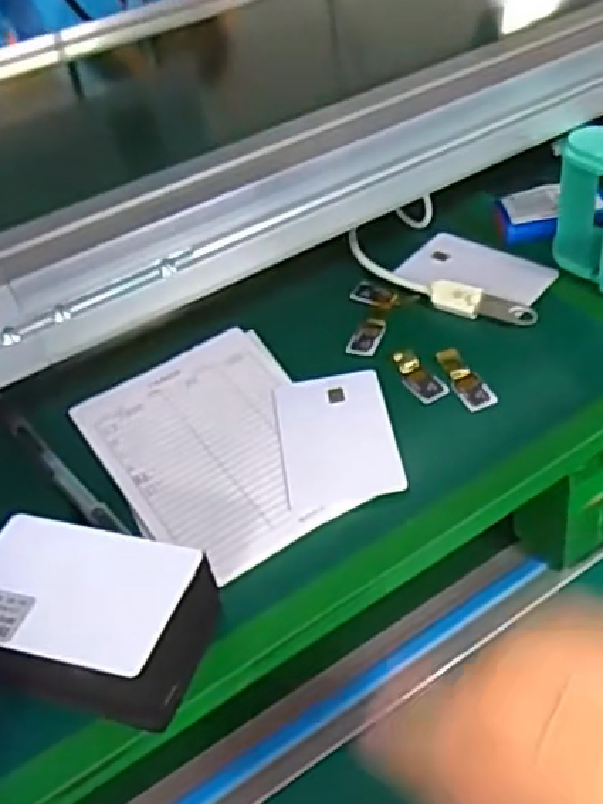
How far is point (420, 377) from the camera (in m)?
0.427
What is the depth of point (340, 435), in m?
0.402
